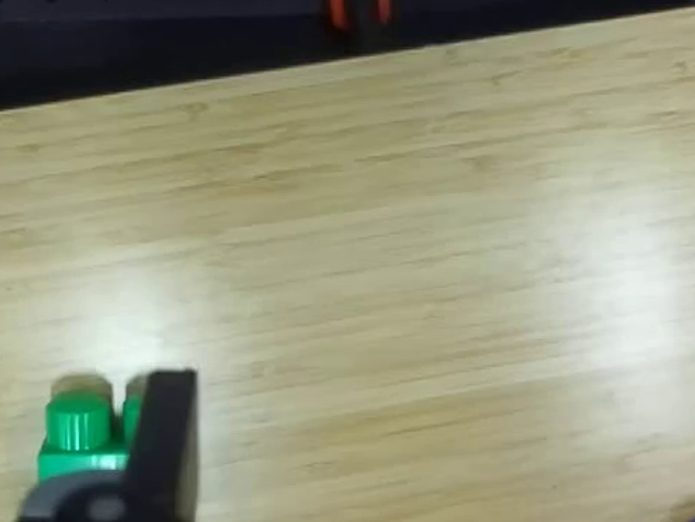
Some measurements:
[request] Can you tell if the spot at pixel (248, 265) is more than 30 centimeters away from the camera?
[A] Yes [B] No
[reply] A
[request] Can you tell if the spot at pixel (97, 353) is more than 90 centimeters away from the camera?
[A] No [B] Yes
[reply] A
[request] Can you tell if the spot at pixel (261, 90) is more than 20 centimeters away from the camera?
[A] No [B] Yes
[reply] B
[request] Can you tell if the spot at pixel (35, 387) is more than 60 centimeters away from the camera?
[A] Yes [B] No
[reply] B
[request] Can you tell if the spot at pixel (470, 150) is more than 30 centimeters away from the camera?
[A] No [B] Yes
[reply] B
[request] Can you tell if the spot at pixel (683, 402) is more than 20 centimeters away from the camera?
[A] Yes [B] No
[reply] A
